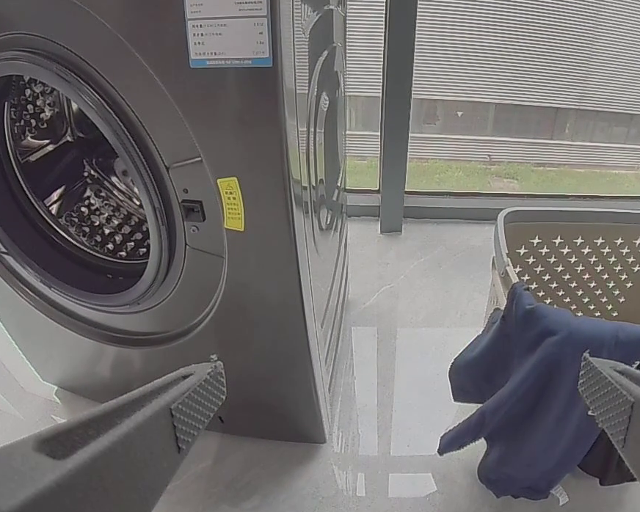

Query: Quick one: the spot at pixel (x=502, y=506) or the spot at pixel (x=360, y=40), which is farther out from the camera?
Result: The spot at pixel (x=360, y=40)
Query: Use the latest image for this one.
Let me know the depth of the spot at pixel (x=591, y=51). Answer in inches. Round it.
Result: Approx. 32 inches
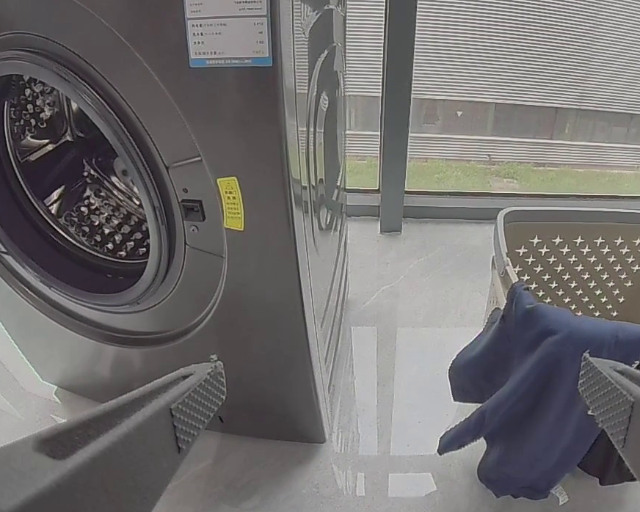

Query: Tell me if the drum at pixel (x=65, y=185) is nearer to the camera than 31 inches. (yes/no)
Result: Yes
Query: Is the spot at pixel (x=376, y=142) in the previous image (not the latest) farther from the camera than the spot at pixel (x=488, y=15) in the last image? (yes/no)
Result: Yes
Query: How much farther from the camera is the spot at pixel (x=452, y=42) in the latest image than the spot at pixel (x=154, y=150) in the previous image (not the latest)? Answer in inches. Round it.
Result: 22 inches
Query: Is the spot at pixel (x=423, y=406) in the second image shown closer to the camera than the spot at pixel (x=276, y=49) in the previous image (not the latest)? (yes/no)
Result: No
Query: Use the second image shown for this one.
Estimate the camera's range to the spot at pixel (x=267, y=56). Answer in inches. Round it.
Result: Approx. 10 inches
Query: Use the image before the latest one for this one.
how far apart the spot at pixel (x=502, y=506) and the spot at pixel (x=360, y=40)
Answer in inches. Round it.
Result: Approx. 42 inches
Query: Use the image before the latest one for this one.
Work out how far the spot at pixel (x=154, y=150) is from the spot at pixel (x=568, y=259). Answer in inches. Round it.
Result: Approx. 26 inches
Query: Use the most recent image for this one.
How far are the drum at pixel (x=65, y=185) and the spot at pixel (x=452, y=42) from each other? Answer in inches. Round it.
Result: Approx. 38 inches
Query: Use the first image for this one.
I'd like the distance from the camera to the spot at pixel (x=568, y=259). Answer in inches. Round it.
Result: Approx. 23 inches
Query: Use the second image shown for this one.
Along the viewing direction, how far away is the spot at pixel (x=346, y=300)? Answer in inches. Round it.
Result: Approx. 37 inches
